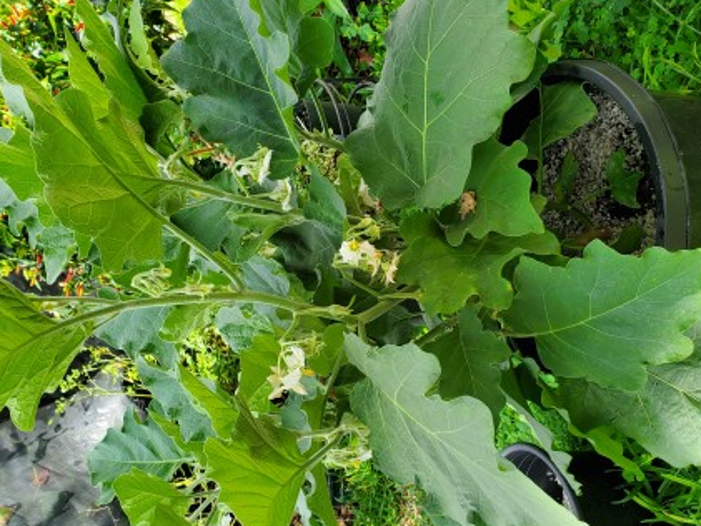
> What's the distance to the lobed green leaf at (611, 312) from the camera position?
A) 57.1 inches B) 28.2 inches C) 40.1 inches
C
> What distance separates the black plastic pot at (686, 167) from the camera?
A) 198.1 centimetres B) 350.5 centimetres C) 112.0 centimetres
C
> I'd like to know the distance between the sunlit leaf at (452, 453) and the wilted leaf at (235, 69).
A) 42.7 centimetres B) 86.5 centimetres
A
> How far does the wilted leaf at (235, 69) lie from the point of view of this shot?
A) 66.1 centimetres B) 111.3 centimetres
B
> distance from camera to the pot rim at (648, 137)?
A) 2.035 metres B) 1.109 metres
B
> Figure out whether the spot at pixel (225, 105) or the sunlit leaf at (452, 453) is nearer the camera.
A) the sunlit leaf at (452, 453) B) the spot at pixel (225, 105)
A
